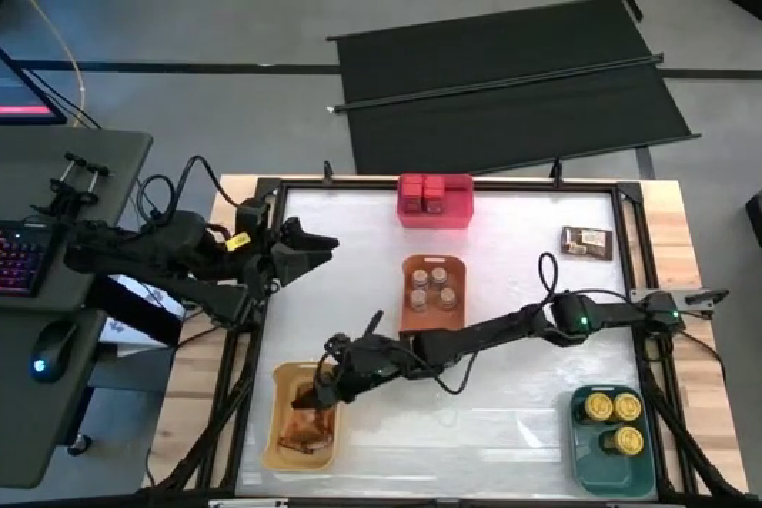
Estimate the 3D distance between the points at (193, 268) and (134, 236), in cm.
13.5
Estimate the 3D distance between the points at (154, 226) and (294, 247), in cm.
18.2
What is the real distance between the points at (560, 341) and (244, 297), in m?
0.625
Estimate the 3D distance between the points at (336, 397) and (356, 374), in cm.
6.7
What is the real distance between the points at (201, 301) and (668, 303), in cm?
92.6
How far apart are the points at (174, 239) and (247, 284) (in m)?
0.105
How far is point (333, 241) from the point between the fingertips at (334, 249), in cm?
2.0
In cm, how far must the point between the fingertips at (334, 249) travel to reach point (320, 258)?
3.0
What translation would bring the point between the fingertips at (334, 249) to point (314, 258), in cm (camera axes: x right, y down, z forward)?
-2.2, 1.4, -2.4
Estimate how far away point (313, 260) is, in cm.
62.9
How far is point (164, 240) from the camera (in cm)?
56.7
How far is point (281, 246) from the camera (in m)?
0.619
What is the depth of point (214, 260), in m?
0.637
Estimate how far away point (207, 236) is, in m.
0.610
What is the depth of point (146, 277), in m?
0.834
